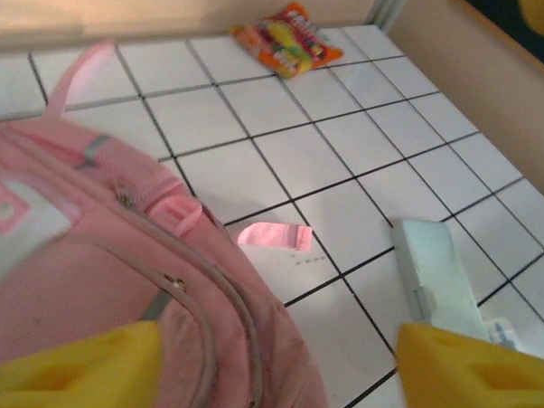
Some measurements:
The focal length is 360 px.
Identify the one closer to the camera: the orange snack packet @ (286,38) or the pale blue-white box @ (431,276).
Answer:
the pale blue-white box
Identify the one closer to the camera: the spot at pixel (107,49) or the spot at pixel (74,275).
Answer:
the spot at pixel (74,275)
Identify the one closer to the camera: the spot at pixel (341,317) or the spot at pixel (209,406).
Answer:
the spot at pixel (209,406)
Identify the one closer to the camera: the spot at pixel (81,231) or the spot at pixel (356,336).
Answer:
the spot at pixel (81,231)
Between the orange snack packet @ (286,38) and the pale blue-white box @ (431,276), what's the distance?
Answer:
38.8 centimetres
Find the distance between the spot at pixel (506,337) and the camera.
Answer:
36.9 centimetres
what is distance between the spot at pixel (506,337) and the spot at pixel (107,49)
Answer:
58.2 centimetres
